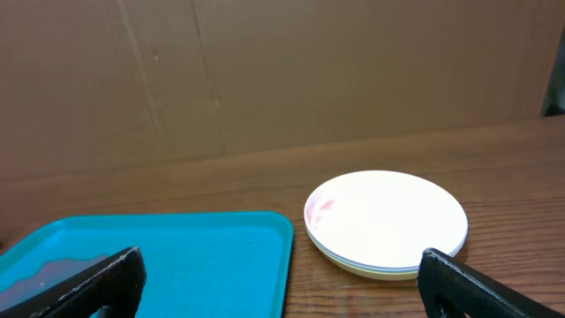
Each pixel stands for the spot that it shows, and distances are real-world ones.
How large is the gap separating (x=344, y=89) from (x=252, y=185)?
0.867ft

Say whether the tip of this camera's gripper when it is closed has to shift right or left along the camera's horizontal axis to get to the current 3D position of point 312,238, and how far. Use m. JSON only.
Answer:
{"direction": "right", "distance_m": 0.037}

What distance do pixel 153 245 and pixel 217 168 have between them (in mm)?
223

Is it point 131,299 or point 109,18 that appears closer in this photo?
point 131,299

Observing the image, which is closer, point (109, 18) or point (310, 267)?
point (310, 267)

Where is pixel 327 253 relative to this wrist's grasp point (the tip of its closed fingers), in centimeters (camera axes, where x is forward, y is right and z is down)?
(21.6, 5.2, 6.8)

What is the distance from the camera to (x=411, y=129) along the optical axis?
23.59 inches

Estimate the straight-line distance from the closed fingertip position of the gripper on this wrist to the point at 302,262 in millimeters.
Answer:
252

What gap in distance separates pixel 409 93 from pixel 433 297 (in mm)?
552

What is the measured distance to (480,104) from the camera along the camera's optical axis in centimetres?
56.8

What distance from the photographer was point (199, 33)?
54.1 cm

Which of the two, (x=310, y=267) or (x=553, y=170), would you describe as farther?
(x=553, y=170)

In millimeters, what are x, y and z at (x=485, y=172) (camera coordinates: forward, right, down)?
(435, 314, 23)

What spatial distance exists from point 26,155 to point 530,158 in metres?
1.03

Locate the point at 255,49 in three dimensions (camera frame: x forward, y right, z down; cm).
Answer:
(54.9, -4.7, -20.7)

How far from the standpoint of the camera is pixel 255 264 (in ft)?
1.10

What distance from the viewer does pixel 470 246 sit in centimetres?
31.5

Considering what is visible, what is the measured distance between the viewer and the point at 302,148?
24.15 inches

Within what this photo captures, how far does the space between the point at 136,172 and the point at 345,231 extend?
1.600 ft

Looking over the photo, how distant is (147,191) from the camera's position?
21.50 inches

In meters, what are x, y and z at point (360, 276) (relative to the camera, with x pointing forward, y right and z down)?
(0.301, 0.085, 0.126)

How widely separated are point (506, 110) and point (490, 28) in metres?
0.17

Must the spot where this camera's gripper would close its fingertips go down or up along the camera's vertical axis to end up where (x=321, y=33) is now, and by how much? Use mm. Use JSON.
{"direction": "up", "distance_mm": 266}

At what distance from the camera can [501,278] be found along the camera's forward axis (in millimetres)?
274

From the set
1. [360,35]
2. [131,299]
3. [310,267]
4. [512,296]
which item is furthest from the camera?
[360,35]

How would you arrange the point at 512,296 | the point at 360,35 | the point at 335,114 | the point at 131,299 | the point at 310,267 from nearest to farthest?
the point at 512,296 → the point at 131,299 → the point at 310,267 → the point at 360,35 → the point at 335,114

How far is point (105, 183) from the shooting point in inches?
23.94
